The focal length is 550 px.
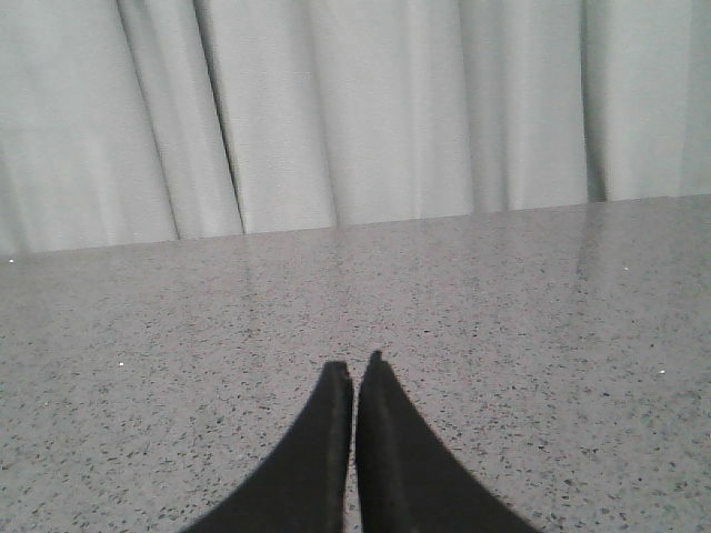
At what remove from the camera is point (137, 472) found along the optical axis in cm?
25.7

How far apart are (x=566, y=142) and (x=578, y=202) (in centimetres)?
7.3

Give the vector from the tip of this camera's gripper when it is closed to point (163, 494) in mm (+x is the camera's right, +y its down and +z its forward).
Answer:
(-84, 77, 126)

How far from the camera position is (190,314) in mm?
421

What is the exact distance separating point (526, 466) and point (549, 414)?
0.136ft

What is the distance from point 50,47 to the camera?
54.9 centimetres

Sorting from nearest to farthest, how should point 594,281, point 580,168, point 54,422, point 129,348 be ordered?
point 54,422 → point 129,348 → point 594,281 → point 580,168

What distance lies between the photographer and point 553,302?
0.395 m

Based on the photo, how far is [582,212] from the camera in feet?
1.969

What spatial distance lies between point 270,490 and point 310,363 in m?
0.274

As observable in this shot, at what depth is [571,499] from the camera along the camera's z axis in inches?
8.80

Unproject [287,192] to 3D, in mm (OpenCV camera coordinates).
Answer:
(-76, -57, 600)

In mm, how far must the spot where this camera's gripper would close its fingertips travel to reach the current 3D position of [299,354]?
240

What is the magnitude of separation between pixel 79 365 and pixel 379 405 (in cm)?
32.7

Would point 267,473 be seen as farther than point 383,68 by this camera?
No

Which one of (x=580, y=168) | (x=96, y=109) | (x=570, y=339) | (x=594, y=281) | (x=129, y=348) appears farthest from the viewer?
(x=580, y=168)

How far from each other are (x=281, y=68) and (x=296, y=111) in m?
0.045

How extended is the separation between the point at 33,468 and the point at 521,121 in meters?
0.519

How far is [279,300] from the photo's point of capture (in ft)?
1.424

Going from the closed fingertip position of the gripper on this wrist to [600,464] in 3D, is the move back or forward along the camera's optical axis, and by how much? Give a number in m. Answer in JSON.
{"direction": "forward", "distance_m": 0.124}

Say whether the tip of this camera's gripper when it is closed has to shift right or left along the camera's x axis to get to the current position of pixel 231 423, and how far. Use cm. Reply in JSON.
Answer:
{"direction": "left", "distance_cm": 6.5}

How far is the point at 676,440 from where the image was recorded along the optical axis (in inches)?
9.89

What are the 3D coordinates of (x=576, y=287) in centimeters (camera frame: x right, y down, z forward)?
(16.7, 3.2, 41.9)

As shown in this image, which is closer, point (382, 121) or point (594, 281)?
point (594, 281)

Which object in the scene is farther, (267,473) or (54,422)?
(54,422)

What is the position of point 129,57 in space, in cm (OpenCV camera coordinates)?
(-23.0, -18.9, 55.9)

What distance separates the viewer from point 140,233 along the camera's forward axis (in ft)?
1.990
